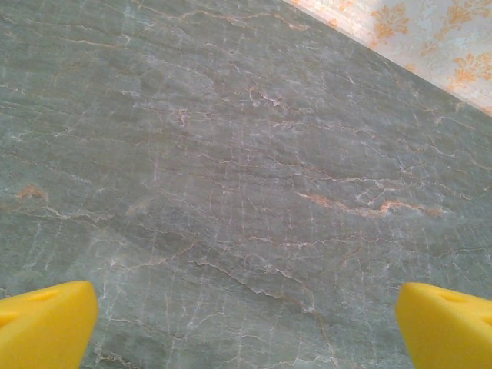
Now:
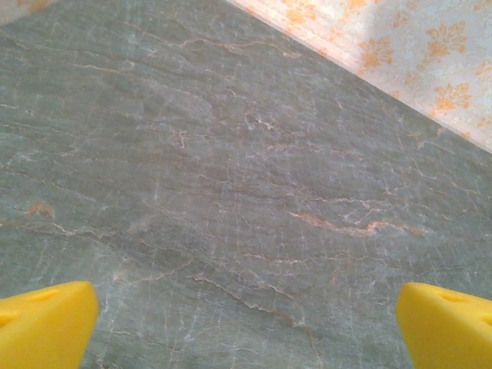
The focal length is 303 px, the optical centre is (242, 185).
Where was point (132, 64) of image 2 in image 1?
[128, 38]
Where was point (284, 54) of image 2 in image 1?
[291, 26]
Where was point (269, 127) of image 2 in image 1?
[275, 104]
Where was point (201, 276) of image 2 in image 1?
[204, 260]
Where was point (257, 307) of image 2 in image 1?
[263, 292]
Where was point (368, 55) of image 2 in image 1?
[381, 25]
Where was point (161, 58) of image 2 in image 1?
[159, 32]
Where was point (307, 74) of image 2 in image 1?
[315, 47]
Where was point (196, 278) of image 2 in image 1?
[199, 263]
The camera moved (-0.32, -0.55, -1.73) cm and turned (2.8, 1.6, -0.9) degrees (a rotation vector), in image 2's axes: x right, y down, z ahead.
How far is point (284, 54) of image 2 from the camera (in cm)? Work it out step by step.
Match in image 1: (291, 26)
Lens distortion: small
Corrected for the turn = (291, 26) rotated by (-2.8, -1.6, 0.9) degrees = (284, 46)
Disparity in y = 46 - 54 = -8 px, too small to triangulate
Depth by eye ≈ 45.9 cm
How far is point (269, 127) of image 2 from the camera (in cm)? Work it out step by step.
Match in image 1: (275, 104)
Lens distortion: small
Corrected for the turn = (275, 104) rotated by (-2.8, -1.6, 0.9) degrees = (267, 120)
Disparity in y = 120 - 127 = -7 px, too small to triangulate
Depth by eye ≈ 36.1 cm
